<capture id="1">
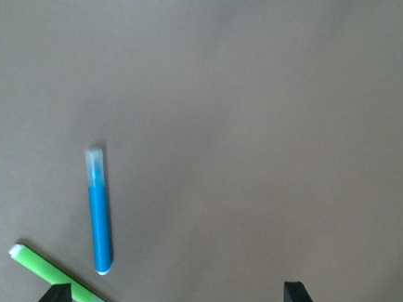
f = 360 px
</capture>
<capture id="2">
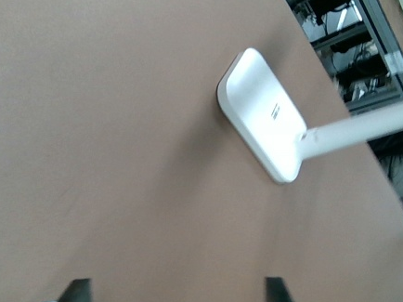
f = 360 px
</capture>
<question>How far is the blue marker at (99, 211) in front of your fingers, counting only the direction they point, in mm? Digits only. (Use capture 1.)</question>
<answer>180</answer>
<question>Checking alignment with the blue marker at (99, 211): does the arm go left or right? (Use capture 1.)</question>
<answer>left</answer>
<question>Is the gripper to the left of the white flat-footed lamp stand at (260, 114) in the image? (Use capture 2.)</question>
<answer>yes</answer>
